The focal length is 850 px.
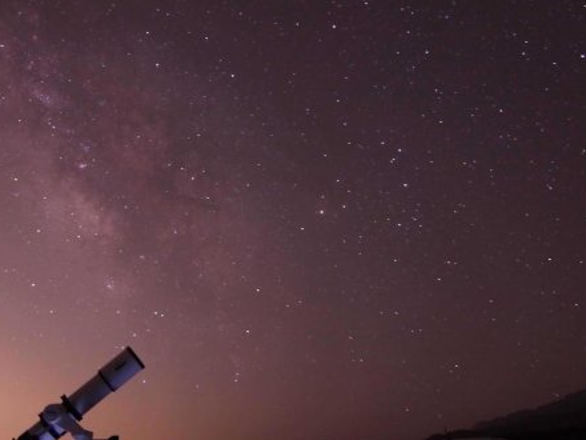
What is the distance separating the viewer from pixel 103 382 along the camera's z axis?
7.35 metres

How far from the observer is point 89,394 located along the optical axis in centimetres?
731

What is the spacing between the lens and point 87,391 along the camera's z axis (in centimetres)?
731

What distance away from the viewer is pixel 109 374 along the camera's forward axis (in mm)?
7322

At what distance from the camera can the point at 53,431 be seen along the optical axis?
7.05 metres
